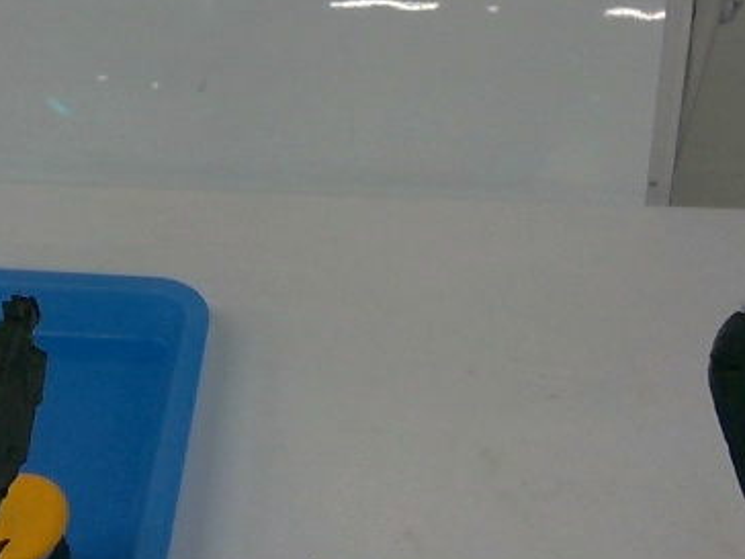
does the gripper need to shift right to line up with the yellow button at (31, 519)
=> No.
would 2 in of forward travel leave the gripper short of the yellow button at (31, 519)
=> Yes.
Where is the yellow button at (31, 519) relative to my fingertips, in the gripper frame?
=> 4.2 in left / 7.3 in down / 4.4 in forward.
